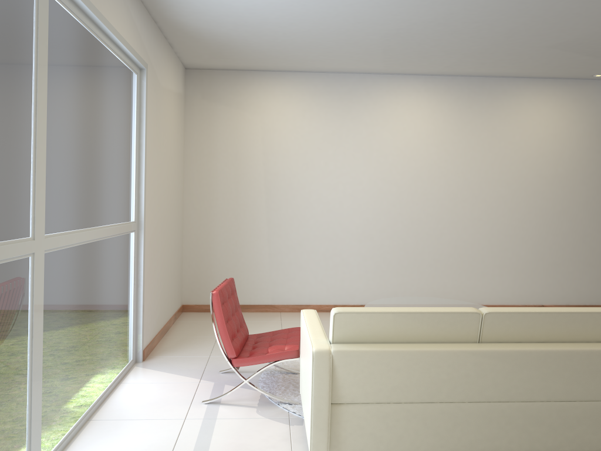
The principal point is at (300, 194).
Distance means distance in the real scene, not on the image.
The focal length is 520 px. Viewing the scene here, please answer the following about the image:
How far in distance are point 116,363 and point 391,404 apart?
2.44 metres

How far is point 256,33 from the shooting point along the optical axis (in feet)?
17.6

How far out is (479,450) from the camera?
2744 mm

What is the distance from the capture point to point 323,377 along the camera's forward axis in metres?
2.60

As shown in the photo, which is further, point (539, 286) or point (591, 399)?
point (539, 286)

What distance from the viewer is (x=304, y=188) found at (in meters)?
6.90

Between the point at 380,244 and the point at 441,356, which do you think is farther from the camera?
the point at 380,244

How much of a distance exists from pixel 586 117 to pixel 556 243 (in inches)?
70.2

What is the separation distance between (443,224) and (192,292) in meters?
3.46

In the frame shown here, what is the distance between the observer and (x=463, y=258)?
23.0ft

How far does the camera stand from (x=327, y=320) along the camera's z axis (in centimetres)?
642

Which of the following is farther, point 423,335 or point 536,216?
point 536,216

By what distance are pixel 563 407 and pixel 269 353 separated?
1914 millimetres

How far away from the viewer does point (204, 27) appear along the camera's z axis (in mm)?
5209

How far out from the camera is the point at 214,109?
684 centimetres

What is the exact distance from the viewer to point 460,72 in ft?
22.6

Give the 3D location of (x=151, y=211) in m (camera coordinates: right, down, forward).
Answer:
(-1.43, 0.16, 4.99)

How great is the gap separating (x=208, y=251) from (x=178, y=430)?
361cm

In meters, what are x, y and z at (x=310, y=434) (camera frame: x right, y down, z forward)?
(0.05, 1.22, 2.64)

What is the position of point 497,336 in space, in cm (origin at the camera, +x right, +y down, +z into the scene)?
(103, 74, 273)

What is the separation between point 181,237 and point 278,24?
3.00m
